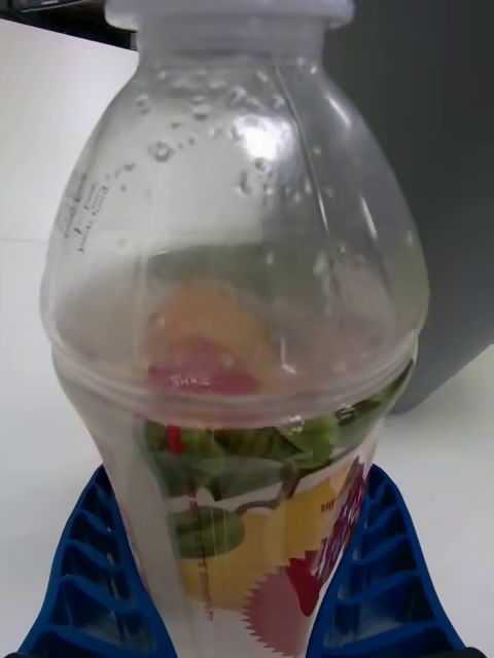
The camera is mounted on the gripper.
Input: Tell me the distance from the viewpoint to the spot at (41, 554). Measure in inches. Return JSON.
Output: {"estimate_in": 6.6}
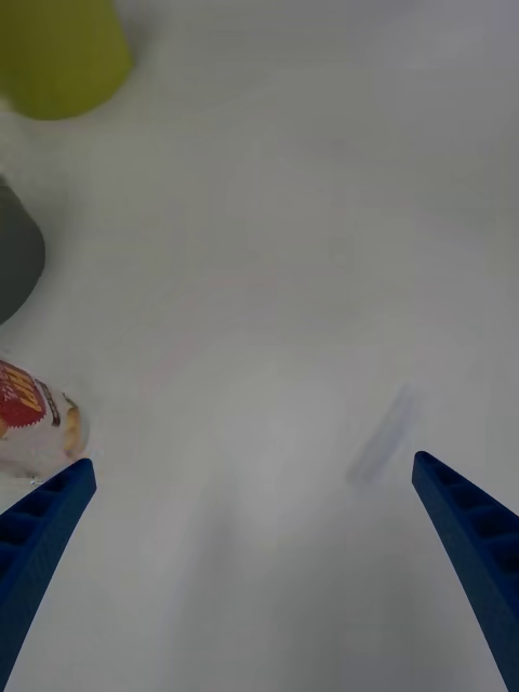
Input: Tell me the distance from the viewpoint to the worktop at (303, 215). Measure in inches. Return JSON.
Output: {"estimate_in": 15.0}
